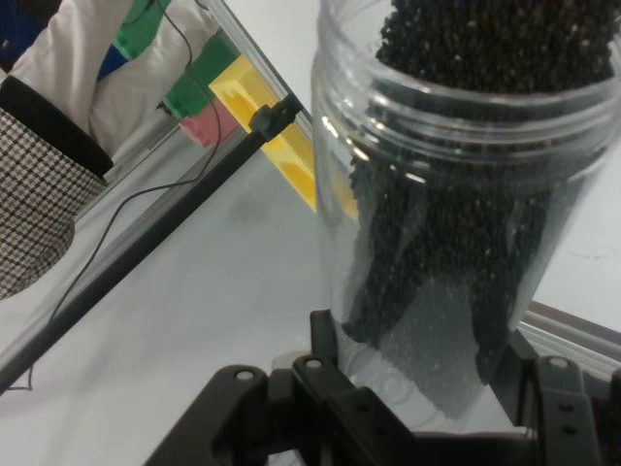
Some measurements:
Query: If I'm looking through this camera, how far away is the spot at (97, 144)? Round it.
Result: About 1.9m
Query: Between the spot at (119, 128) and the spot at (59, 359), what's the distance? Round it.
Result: About 0.8m
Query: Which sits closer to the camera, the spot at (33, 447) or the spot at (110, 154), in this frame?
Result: The spot at (33, 447)
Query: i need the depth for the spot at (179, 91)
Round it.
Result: About 2.3m
